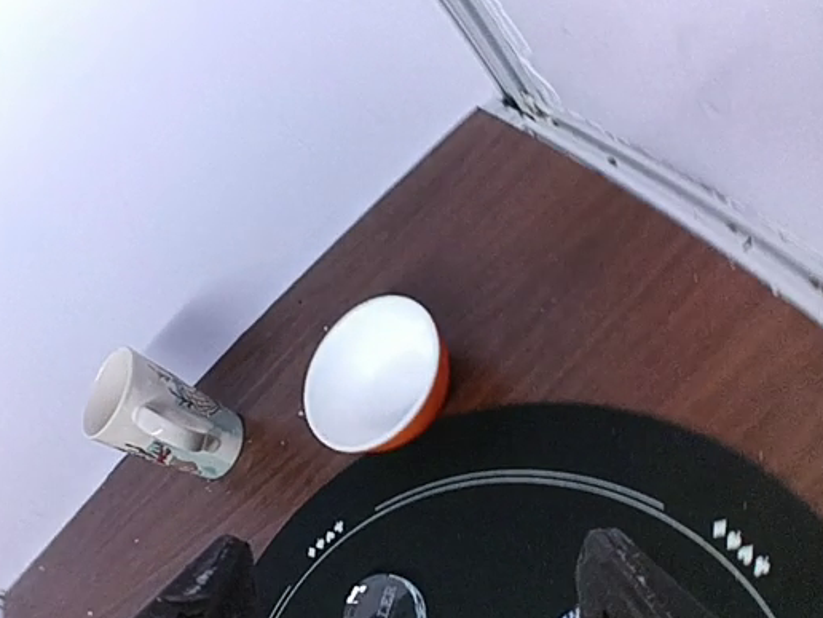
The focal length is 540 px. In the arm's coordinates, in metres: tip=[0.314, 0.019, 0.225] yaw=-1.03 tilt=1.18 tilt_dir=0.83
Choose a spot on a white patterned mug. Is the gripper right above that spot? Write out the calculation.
White patterned mug: at (142, 412)
Spot straight below the gripper: (656, 591)
Offset right in the image ≈ -0.329 m
Offset up in the image ≈ 0.145 m
Image right, in the arm's axes = (cos(yaw), sin(yaw)) = (cos(-1.03), sin(-1.03)) = (0.515, -0.857)
Image up, in the arm's axes = (-sin(yaw), cos(yaw)) = (0.857, 0.515)
Move = offset right × image right + offset up × image up = -0.329 × (0.515, -0.857) + 0.145 × (0.857, 0.515) = (-0.045, 0.357) m
Target = tip + move = (0.314, 0.019) + (-0.045, 0.357) = (0.269, 0.376) m
Length of the move = √((-0.045)² + 0.357²) = 0.360 m
Lined up (within 0.02 m)? 0.360 ≥ 0.02, so no
